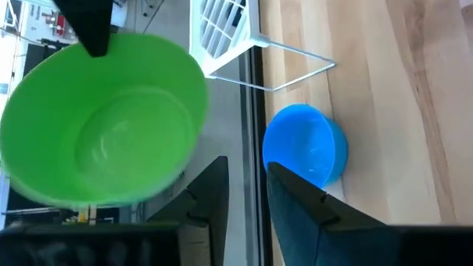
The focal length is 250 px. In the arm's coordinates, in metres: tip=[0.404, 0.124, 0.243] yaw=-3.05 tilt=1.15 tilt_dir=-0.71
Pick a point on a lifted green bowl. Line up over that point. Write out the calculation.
Lifted green bowl: at (102, 122)
Spot straight below the gripper: (453, 197)
Offset right in the picture ≈ -0.112 m
Offset up in the picture ≈ 0.050 m
Picture right, in the arm's axes = (cos(yaw), sin(yaw)) = (cos(-3.05), sin(-3.05)) = (-0.996, -0.091)
Picture up, in the arm's axes = (-sin(yaw), cos(yaw)) = (0.091, -0.996)
Move = offset right × picture right + offset up × picture up = -0.112 × (-0.996, -0.091) + 0.050 × (0.091, -0.996) = (0.116, -0.040) m
Goal = tip + move = (0.404, 0.124) + (0.116, -0.040) = (0.520, 0.084) m
Distance to move = √(0.116² + (-0.040)²) = 0.123 m
Lined up already (within 0.02 m)? 0.123 ≥ 0.02, so no
